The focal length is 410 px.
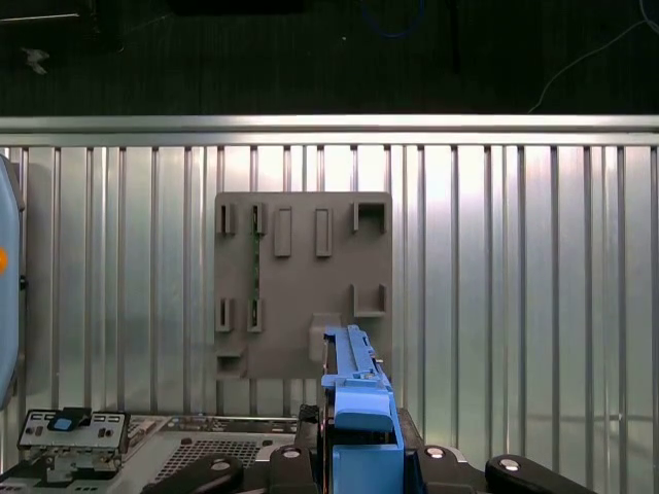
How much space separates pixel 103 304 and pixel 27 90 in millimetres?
1211

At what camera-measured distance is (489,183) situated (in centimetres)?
48.3

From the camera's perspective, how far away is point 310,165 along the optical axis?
483mm

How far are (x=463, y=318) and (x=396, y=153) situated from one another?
21.1 centimetres

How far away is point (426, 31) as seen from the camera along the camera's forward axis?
1.27 m

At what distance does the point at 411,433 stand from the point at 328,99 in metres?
1.26

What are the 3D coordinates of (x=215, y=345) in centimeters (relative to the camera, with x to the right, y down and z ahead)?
(-13.2, 10.8, 46.9)

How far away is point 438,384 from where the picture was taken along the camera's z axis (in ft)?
1.57

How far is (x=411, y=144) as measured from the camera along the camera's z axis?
48.3cm

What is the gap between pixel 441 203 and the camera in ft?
1.58

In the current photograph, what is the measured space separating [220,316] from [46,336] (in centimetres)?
21.9

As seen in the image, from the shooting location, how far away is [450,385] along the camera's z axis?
0.48m

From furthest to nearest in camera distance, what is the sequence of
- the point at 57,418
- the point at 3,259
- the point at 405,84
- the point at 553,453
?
the point at 405,84 > the point at 553,453 > the point at 3,259 > the point at 57,418

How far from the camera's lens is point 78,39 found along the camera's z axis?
4.206 feet

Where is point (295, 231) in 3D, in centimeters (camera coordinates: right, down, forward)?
(-4.0, -2.4, 46.9)

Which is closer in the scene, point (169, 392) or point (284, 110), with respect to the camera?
point (169, 392)

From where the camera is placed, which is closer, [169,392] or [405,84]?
[169,392]

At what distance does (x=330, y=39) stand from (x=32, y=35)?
37.33 inches

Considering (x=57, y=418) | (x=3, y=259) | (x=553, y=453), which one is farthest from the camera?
(x=553, y=453)

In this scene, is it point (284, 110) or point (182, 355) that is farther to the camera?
point (284, 110)

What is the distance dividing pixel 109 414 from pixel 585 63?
1.55 meters

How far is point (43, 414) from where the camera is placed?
0.35 metres

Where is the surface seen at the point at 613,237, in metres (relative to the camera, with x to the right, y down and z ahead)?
(0.339, -0.018, 0.482)
